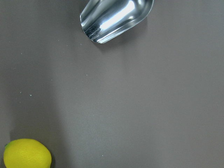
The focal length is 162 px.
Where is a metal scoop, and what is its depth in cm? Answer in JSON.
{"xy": [113, 19], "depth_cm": 30.7}
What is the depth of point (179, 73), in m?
0.359
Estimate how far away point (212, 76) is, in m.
0.370
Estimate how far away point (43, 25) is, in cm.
31.0
